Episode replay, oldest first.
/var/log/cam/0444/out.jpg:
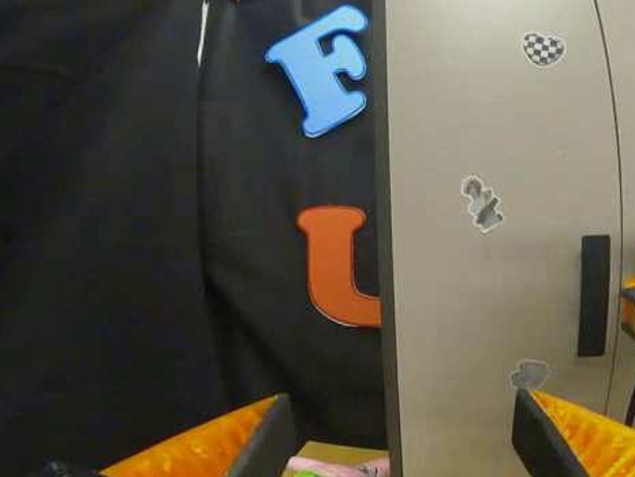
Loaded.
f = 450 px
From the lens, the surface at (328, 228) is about 0.923 m away.
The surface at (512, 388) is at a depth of 0.439 m.
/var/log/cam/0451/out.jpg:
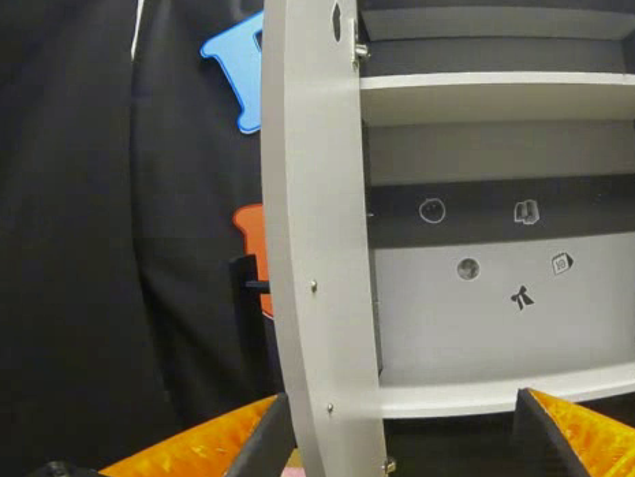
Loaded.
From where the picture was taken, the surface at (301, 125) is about 0.244 m away.
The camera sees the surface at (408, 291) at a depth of 0.704 m.
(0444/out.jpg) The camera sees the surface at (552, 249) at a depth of 0.407 m.
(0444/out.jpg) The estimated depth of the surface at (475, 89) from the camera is 0.418 m.
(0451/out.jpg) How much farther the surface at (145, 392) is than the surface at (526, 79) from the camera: 0.476 m.
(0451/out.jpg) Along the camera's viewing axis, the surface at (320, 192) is 0.283 m out.
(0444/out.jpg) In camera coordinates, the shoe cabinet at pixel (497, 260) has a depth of 0.430 m.
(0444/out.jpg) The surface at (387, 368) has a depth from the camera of 0.489 m.
